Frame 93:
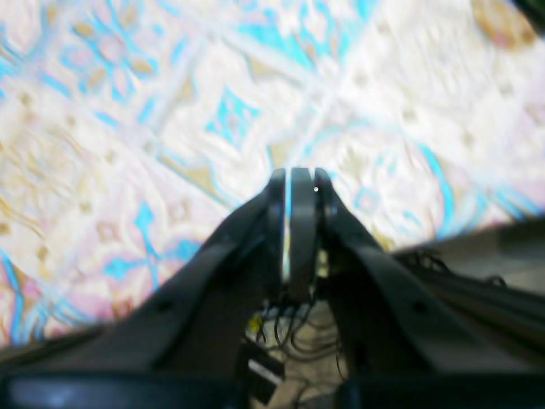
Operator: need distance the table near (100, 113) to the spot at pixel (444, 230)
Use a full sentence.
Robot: The table near (100, 113) and the spot at pixel (444, 230) sit about 20.9 centimetres from each other.
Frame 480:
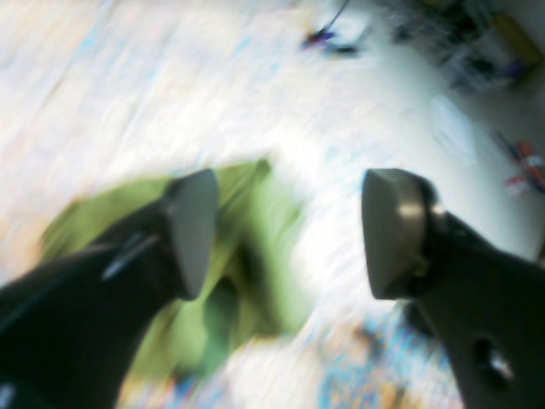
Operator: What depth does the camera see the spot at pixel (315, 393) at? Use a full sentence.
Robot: Measured from the camera, the spot at pixel (315, 393) is 32.9 centimetres away.
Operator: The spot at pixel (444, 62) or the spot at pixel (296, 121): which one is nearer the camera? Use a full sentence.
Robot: For the spot at pixel (444, 62) versus the spot at pixel (296, 121), closer to the camera is the spot at pixel (296, 121).
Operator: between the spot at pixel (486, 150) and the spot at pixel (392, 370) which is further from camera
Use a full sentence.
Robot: Measured from the camera, the farther of the spot at pixel (486, 150) and the spot at pixel (392, 370) is the spot at pixel (486, 150).
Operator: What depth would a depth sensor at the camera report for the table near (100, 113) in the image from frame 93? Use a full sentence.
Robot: The distance between the camera and the table near (100, 113) in the image from frame 93 comes out to 19.5 centimetres.
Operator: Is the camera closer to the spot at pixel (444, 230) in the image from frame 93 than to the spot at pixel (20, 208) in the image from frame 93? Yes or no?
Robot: Yes.
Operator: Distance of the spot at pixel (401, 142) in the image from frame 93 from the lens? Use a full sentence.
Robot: The scene depth at the spot at pixel (401, 142) in the image from frame 93 is 16.3 centimetres.
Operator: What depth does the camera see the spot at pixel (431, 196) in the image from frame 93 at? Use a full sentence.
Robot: The estimated depth of the spot at pixel (431, 196) in the image from frame 93 from the camera is 15.6 centimetres.
